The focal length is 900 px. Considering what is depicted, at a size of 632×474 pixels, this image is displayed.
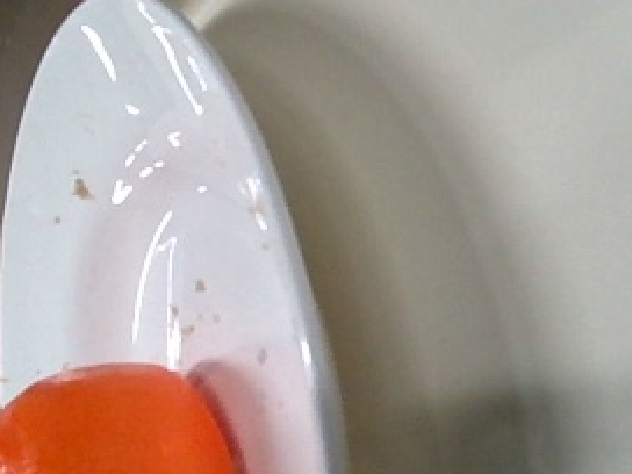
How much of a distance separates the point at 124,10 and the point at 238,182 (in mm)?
49

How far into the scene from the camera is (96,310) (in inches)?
11.62

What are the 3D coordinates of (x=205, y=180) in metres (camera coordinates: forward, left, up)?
(0.235, 0.029, 0.015)

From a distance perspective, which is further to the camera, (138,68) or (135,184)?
(135,184)

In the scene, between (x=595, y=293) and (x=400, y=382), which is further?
(x=400, y=382)

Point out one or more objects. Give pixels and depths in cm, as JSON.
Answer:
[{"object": "plate", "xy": [161, 191], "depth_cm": 25.8}]

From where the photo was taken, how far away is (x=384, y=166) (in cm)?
18.5

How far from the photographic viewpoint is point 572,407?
0.144 metres

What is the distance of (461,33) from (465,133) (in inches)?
0.72

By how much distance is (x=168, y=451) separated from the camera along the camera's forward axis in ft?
0.714

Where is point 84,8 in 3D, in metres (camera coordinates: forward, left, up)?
(0.225, 0.058, 0.058)

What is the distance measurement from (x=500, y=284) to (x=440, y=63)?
44 mm

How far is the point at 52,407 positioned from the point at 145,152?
7.6cm

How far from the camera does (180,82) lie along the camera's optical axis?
21.9 centimetres

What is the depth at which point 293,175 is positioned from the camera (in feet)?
0.707

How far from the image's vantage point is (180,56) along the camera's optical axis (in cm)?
20.7

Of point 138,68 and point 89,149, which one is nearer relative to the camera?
point 138,68

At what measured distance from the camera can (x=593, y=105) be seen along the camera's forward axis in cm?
13.8
